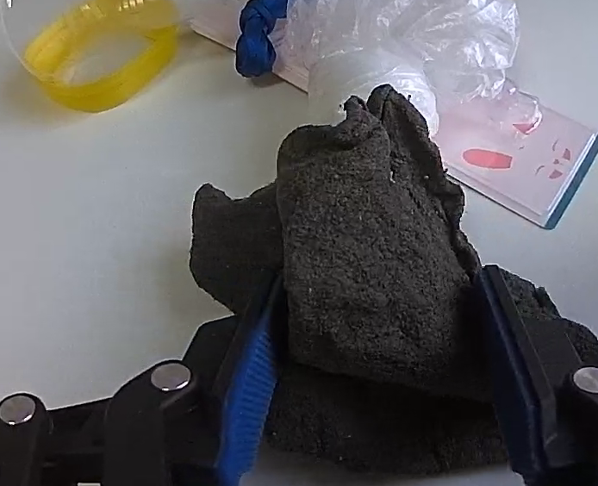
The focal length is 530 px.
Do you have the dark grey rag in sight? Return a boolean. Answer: true
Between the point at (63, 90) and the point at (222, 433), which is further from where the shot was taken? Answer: the point at (63, 90)
